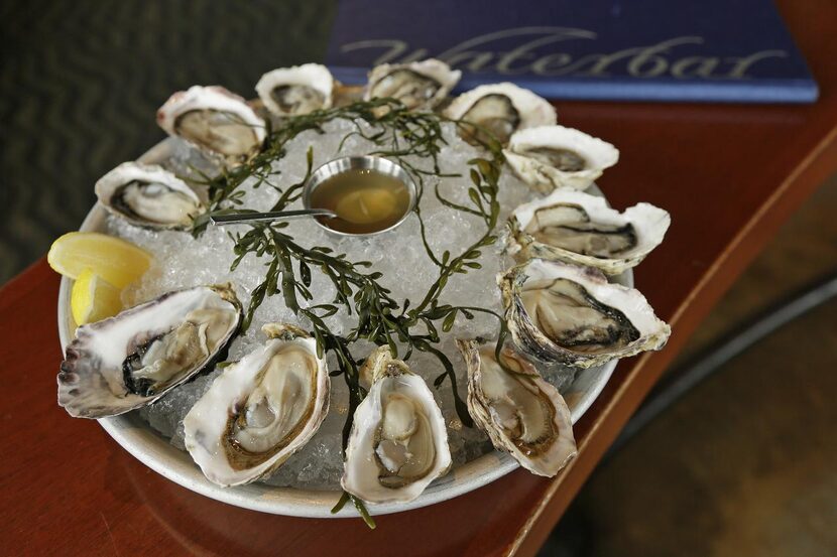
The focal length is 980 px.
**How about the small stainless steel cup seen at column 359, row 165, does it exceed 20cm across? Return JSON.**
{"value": false}

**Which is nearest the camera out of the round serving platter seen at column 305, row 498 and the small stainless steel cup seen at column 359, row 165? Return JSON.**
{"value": "round serving platter"}

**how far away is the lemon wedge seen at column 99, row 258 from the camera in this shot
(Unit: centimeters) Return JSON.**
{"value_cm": 56.6}

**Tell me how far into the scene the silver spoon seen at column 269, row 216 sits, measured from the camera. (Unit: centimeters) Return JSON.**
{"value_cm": 55.5}

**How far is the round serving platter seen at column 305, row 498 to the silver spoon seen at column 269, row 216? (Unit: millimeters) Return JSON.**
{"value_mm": 166}

